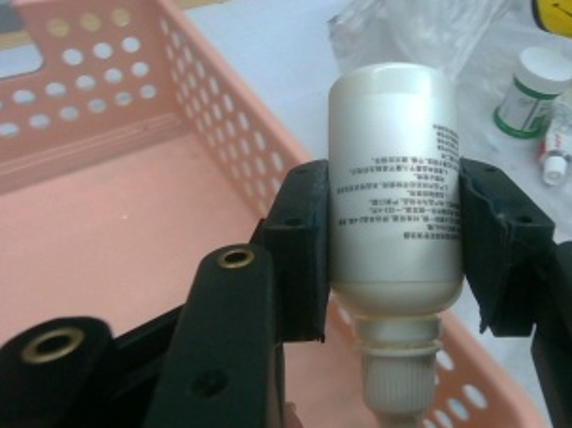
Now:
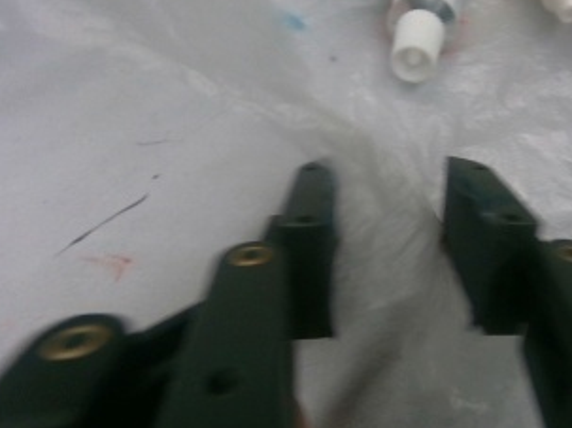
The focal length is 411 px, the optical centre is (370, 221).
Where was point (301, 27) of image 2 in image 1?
[496, 151]
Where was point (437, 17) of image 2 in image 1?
[564, 160]
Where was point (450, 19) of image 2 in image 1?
[569, 161]
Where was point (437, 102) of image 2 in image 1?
[559, 196]
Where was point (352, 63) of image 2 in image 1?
[521, 171]
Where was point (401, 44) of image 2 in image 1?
[550, 169]
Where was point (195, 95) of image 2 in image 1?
hidden
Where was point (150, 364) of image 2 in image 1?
on the gripper
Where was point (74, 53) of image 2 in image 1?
hidden
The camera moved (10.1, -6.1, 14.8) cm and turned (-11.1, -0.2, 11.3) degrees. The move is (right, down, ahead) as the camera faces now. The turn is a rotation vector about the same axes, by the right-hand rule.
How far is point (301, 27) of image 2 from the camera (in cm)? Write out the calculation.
Match in image 1: (496, 151)
Lens distortion: small
Without the rotation = (496, 151) rotated by (11.1, 0.2, -11.3) degrees = (480, 40)
Shift in x = 480 - 301 = 179 px
Pixels from centre = 480 - 370 = 110 px
Depth = (focal length * move right - pixels from centre * move ahead) / shift = (411 * 10.1 - 110 * 14.8) / 179 = (4151.1 - 1628) / 179 = 2523.1 / 179 = 14.1 cm
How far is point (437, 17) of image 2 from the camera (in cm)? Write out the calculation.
Match in image 1: (564, 160)
Lens distortion: small
Without the rotation = (564, 160) rotated by (11.1, 0.2, -11.3) degrees = (552, 35)
Shift in x = 552 - 437 = 115 px
Pixels from centre = 552 - 370 = 182 px
Depth = (focal length * move right - pixels from centre * move ahead) / shift = (411 * 10.1 - 182 * 14.8) / 115 = (4151.1 - 2693.6) / 115 = 1457.5 / 115 = 12.7 cm
